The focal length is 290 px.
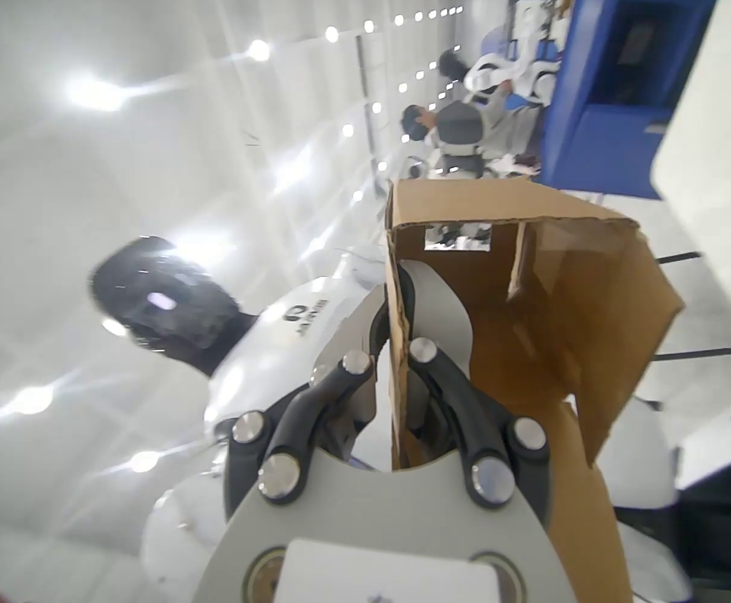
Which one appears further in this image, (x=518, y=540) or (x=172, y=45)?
(x=172, y=45)

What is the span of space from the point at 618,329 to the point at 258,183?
434.4cm

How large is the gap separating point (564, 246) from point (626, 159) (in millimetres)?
1067

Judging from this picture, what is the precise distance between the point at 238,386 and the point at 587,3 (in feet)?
4.411

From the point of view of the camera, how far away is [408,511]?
0.055 metres

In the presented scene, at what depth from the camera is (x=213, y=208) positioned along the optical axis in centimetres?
348.5

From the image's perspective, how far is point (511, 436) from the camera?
2.70 inches

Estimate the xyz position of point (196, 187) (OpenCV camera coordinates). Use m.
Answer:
(-1.924, -1.324, 3.276)

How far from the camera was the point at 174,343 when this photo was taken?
0.461 meters

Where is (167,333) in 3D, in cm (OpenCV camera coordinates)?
(-29.9, 4.8, 45.0)

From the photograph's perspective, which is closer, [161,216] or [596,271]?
[596,271]

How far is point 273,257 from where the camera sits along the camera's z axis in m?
4.296

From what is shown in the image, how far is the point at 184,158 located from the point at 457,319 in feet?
12.948

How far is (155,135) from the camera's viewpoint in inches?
111.54

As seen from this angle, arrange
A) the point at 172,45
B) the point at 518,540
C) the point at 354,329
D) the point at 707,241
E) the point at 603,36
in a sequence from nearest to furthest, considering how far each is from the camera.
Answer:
the point at 518,540
the point at 354,329
the point at 707,241
the point at 603,36
the point at 172,45

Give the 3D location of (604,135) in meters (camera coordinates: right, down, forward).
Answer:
(0.717, -0.492, 0.765)

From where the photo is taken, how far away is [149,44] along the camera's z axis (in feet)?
8.340

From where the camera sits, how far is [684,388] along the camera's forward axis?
111.1 centimetres

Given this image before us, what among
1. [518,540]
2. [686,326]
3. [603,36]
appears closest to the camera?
[518,540]

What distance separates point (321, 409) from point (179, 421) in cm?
441.5

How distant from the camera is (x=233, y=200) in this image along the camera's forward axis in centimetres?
364.0

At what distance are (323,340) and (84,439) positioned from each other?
13.145 feet
